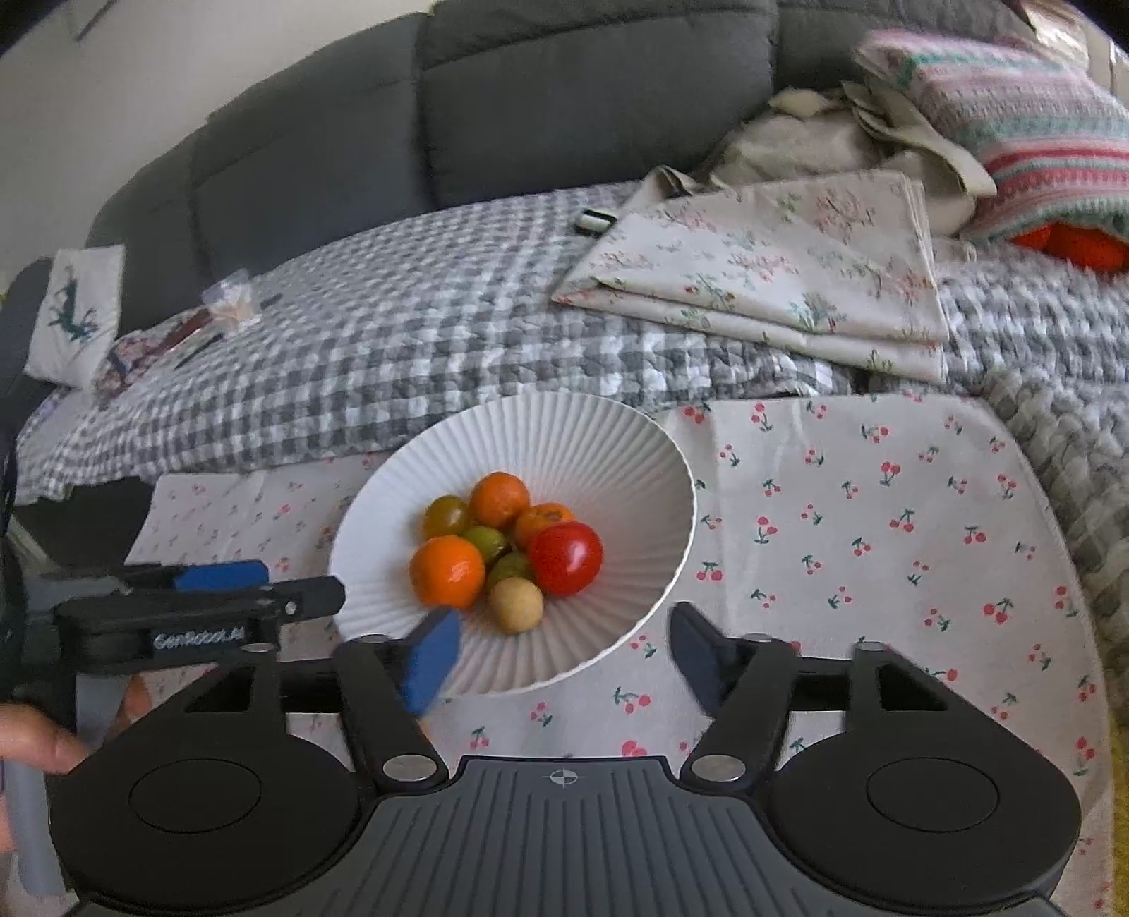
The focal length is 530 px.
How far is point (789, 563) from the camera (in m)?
0.264
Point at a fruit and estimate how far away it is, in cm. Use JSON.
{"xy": [449, 568], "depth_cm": 26.1}
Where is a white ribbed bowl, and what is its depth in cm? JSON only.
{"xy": [590, 453], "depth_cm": 32.8}
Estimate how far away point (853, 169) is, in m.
0.398
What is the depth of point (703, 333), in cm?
36.5
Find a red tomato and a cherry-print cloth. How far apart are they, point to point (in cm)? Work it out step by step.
Red tomato: pixel (566, 552), depth ~ 25.7 cm
Cherry-print cloth: pixel (895, 520), depth ~ 25.3 cm
Offset in the image plane ~ 18.5 cm
Depth offset = 25.7 - 25.3 = 0.4 cm
Total distance = sqrt(offset in the image plane**2 + depth offset**2) = sqrt(18.5**2 + 0.4**2) = 18.5 cm
